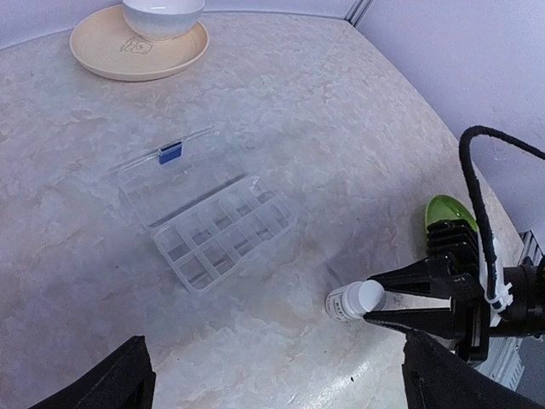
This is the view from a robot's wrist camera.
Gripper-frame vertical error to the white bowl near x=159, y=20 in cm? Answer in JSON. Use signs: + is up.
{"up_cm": 15.9}
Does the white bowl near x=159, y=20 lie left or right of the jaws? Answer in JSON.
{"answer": "left"}
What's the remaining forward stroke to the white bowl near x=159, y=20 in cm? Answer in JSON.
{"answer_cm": 32.5}
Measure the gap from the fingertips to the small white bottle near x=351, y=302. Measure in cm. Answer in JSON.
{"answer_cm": 16.5}
